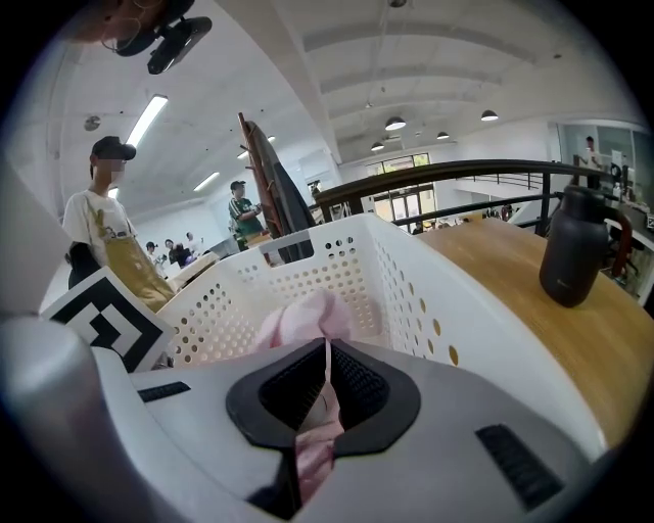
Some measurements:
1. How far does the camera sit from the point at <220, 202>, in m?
4.711
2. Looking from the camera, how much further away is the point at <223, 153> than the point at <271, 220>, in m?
2.512
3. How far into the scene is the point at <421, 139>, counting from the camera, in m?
4.654
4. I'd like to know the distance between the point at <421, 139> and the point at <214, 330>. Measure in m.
7.642
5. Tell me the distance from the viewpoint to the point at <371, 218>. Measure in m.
0.168
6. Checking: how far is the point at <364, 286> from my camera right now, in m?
0.217
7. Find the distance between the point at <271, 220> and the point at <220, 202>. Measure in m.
5.478
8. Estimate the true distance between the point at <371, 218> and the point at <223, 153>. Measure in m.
5.569
